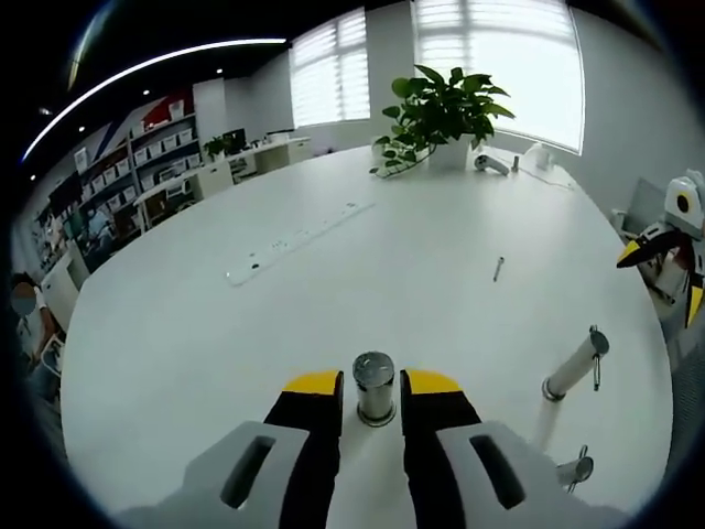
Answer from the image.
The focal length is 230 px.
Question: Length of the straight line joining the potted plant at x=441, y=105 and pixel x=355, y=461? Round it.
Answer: 0.77 m

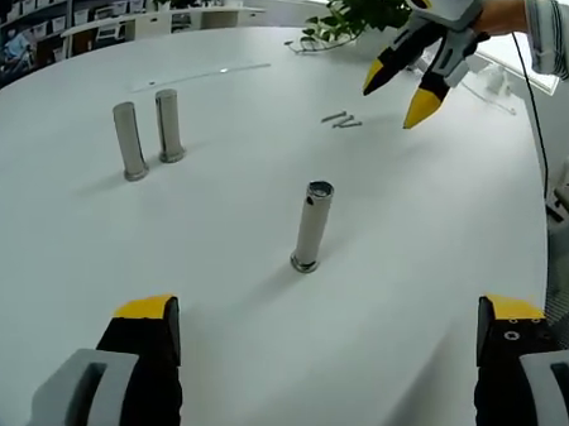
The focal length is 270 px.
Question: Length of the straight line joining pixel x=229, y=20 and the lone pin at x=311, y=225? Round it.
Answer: 3.48 m

